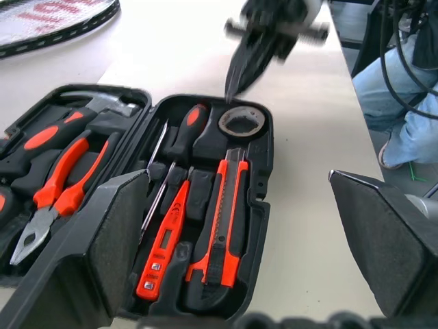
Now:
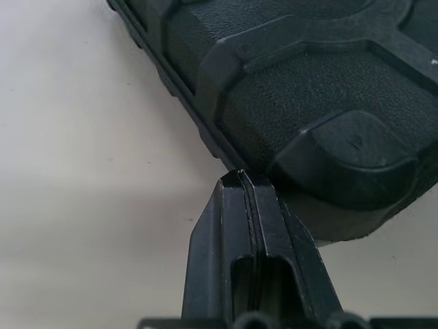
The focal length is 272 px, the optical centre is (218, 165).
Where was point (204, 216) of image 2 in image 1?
on the gripper
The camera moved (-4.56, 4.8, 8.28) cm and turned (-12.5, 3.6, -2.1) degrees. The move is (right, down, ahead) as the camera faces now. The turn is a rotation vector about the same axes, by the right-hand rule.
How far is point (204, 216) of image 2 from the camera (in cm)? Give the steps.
Same point in image 1: it moves with the camera, so can't triangulate
Depth ≈ 7.1 cm
